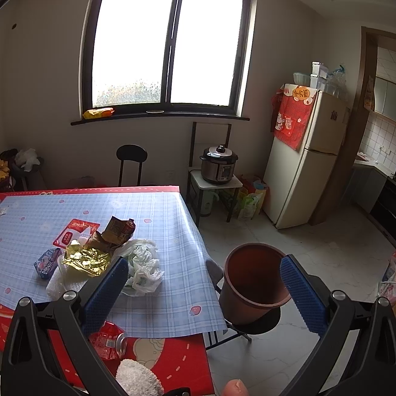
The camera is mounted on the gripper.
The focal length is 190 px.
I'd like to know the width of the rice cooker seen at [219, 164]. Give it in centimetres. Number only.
27.2
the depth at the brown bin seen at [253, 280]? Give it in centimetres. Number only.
70.2
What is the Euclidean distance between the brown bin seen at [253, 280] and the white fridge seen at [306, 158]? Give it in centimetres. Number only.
111.9
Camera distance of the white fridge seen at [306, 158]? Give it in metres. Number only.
1.323
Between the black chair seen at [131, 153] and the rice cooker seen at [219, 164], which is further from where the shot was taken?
rice cooker
